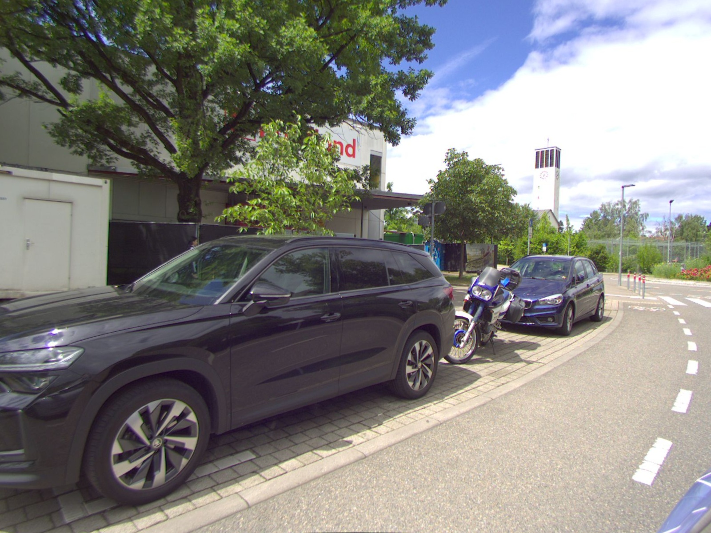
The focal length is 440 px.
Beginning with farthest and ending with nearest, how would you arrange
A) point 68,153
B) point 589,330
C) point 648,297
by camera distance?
1. point 68,153
2. point 648,297
3. point 589,330

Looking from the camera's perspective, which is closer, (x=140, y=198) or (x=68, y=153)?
(x=68, y=153)

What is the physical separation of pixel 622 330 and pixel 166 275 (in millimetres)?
9148

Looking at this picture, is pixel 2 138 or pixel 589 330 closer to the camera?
pixel 589 330

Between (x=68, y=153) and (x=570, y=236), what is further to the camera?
(x=570, y=236)

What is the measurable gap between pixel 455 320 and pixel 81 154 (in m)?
17.5

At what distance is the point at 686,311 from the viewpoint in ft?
41.9

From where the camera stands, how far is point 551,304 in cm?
848

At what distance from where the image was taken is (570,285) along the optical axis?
29.1 feet

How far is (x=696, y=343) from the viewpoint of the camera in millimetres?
7997

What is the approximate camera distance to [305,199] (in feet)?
27.1

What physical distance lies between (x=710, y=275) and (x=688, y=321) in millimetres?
26118

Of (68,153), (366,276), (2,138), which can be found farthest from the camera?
(68,153)

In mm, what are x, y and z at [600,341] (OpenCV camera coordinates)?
(4497, 1324, 8101)

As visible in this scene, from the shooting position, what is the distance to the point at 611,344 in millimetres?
7801

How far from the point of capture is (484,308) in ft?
20.6

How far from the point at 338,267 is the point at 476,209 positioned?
19.4 meters

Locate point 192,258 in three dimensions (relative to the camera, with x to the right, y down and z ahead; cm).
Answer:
(-159, -7, 430)

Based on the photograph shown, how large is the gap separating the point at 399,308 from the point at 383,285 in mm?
346

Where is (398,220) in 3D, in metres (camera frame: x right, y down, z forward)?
(4.03, -4.17, 40.97)

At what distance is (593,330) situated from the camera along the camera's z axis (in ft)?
30.2

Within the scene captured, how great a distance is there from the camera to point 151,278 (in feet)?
13.6

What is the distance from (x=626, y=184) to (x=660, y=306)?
11033 mm
